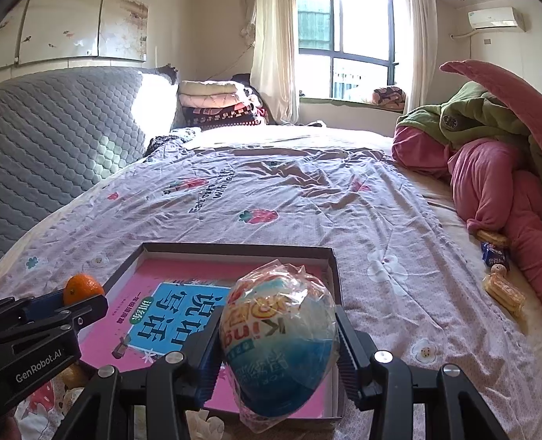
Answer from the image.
the blue-and-white wrapped egg seen at 278,343 camera depth: 7.1cm
estimated depth of point 290,62: 214.4cm
point 215,51 to the blue-and-white wrapped egg seen at 278,343 straight line: 297.6cm
distance point 341,327 to point 290,62: 268.6cm
point 215,51 camera distance: 220.1cm
